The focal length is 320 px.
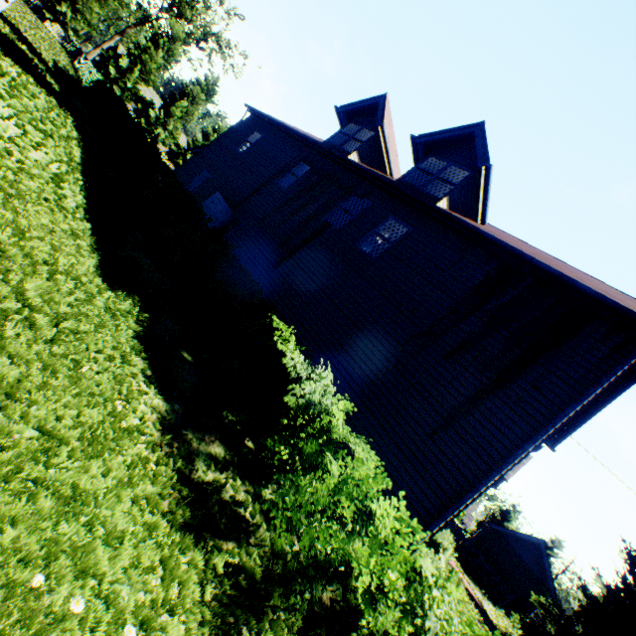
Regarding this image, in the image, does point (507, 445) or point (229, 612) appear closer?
point (229, 612)

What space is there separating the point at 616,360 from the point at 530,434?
7.64ft

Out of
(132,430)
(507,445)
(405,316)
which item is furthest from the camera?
(405,316)

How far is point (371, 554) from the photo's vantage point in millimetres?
2891

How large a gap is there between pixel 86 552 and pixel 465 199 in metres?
12.5

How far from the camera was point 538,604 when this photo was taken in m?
20.8

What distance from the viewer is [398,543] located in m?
3.65

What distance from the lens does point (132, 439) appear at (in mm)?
2701

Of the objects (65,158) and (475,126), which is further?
(475,126)

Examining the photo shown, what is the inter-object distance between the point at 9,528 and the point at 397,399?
688cm

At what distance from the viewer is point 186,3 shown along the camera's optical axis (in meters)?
40.6

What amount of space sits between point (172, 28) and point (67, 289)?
150 feet

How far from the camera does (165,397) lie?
3635mm

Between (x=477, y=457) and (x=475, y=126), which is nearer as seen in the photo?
(x=477, y=457)

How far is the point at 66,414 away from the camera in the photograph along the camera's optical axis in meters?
2.26

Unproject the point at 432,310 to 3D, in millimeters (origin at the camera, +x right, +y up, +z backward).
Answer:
(3009, 195, -8336)

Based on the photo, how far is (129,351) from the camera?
3.46m

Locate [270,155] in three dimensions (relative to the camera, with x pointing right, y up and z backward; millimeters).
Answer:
(-2265, 7796, -15258)

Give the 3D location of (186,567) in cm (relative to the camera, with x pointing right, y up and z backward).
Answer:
(-100, -189, -241)

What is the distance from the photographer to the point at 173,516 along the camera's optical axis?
8.41 feet

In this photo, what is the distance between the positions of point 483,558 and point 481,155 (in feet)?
93.0

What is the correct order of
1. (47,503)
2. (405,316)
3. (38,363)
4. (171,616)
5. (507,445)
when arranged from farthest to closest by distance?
(405,316), (507,445), (38,363), (171,616), (47,503)

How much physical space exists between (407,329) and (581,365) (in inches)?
142
